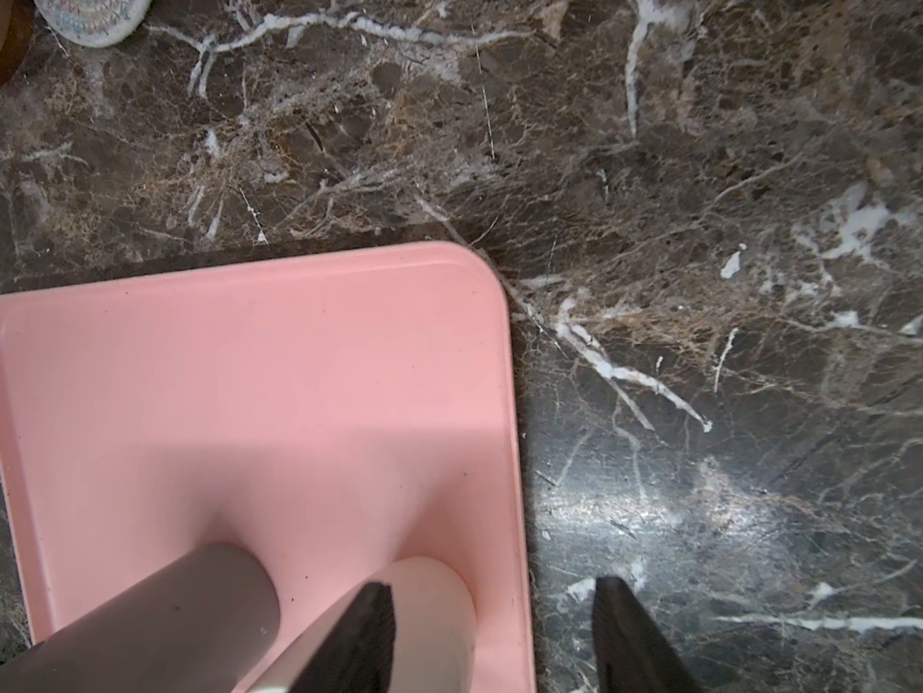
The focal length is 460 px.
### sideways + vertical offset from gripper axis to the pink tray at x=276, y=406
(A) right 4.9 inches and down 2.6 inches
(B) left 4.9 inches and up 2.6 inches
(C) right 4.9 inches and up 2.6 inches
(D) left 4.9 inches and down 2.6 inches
D

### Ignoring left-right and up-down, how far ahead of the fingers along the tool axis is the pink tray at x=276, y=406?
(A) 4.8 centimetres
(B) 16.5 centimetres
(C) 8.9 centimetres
B

